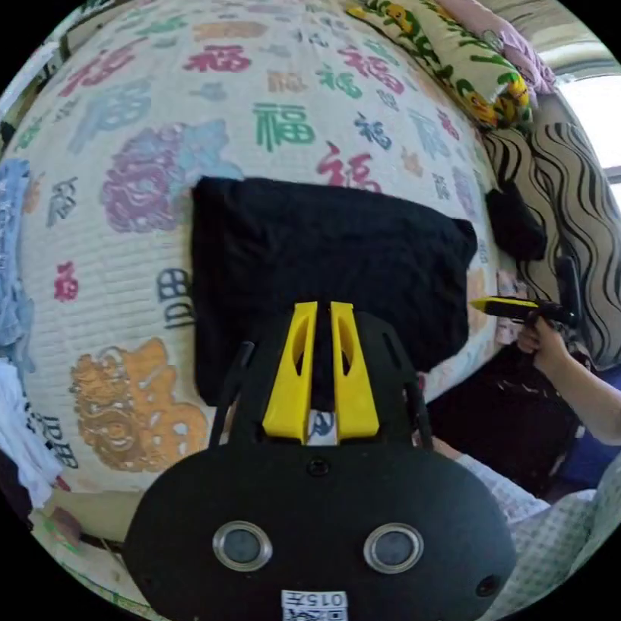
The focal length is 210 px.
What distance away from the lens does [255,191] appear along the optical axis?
0.699ft

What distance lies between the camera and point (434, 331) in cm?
36.2

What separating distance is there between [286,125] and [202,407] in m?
0.413

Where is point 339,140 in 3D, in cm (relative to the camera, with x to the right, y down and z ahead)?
(4.4, -28.3, 28.5)

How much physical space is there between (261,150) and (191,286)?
0.205m

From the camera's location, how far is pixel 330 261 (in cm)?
27.1

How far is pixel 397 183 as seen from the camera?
329 millimetres

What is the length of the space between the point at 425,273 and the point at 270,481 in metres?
0.388

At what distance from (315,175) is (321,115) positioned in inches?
5.51

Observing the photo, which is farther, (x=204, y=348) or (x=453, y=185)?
(x=453, y=185)

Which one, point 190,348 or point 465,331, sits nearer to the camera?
point 190,348

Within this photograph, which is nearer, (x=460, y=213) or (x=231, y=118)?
(x=231, y=118)

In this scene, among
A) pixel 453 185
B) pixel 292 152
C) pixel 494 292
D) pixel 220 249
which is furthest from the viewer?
pixel 494 292

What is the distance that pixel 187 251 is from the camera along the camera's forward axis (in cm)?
21.9

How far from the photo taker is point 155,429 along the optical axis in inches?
8.05

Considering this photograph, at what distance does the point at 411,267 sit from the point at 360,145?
0.777 ft

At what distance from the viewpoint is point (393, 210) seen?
0.306 meters

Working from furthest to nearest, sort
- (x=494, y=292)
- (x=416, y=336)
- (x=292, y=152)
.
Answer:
(x=494, y=292), (x=416, y=336), (x=292, y=152)

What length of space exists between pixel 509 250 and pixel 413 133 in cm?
54.6

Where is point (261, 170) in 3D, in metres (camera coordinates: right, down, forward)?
(-0.069, -0.186, 0.245)

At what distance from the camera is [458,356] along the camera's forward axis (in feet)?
1.379

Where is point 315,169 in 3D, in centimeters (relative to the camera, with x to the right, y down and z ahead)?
(0.4, -20.7, 27.2)

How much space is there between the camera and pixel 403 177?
338 mm
